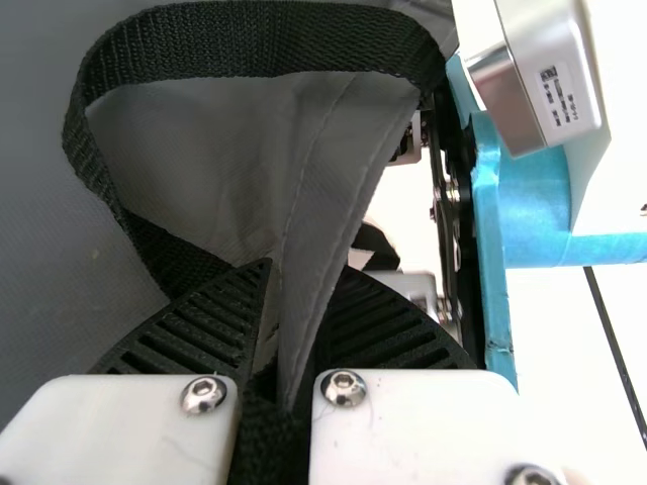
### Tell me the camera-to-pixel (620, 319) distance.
about 48.2 cm

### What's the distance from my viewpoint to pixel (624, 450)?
about 43.6 cm

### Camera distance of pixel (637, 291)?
about 50.8 cm

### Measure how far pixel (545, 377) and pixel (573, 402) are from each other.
about 4.8 cm

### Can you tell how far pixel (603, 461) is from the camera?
about 41.8 cm

